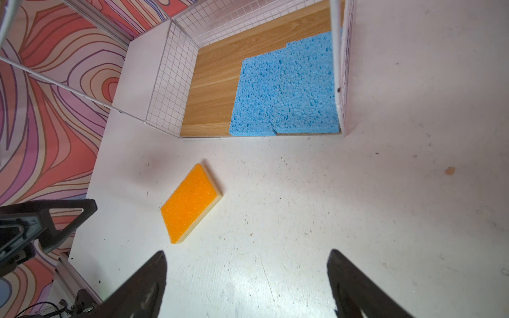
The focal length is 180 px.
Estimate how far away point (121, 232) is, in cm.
41.4
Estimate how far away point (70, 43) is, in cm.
56.6
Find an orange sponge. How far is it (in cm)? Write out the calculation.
Position in the image: (197, 194)
Edge pixels: (166, 228), (211, 178)
Span in pixels = √((211 - 166)² + (228 - 178)²) = 67 px
Actual span ≈ 12.0 cm
Distance = focal length × actual span / span in pixels = 180 × 12.0 / 67 = 32.2 cm
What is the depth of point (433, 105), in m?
0.18
